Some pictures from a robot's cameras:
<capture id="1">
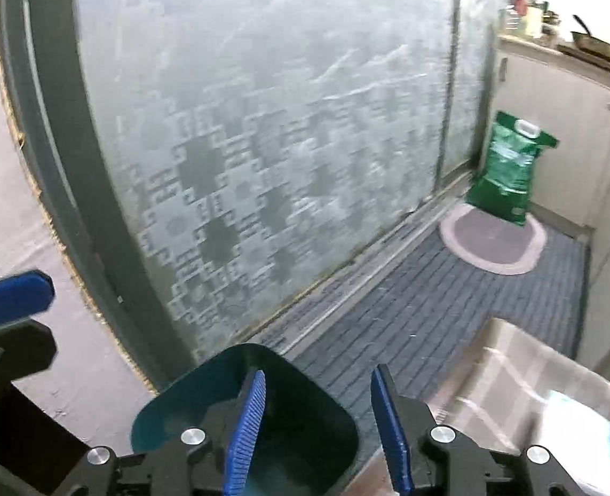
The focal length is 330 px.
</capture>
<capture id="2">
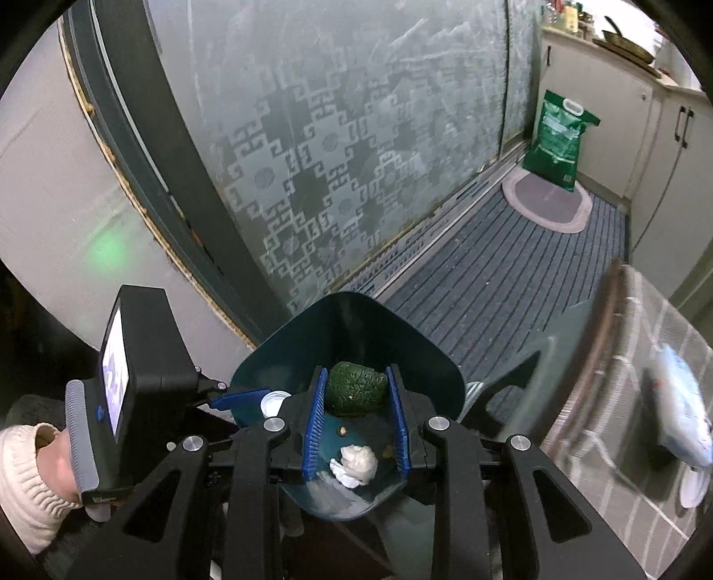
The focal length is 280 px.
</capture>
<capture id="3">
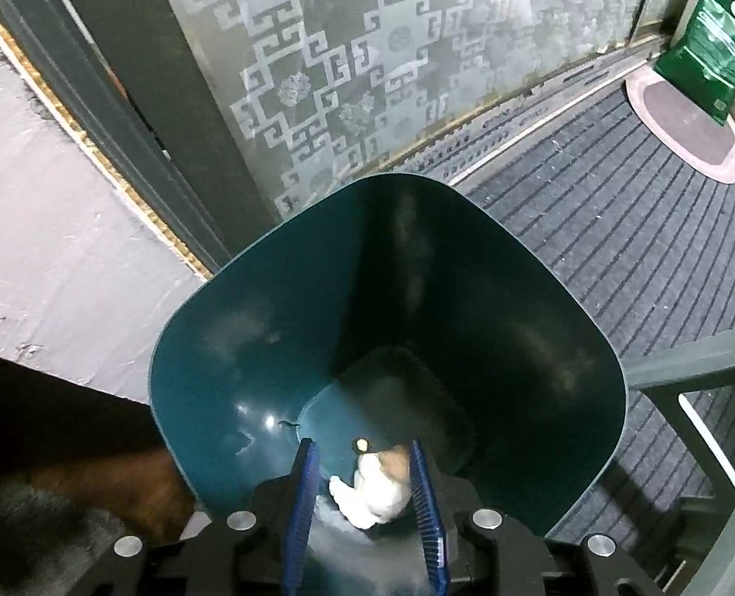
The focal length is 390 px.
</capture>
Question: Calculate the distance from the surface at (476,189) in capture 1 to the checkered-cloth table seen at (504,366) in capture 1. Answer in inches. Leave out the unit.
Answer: 47.9

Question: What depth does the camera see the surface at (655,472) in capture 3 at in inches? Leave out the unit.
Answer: 15.0

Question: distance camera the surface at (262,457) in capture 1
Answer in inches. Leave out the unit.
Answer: 19.7

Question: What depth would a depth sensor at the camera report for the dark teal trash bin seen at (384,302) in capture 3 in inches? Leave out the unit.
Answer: 14.3

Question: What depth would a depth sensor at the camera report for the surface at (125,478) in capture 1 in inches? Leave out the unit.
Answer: 2.2

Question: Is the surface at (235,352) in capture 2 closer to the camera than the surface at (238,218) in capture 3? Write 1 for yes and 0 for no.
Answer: 0

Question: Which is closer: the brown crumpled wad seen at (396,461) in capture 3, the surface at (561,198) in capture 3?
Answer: brown crumpled wad seen at (396,461) in capture 3

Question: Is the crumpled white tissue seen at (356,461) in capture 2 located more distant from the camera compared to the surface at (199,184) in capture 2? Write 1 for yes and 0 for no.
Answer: 1

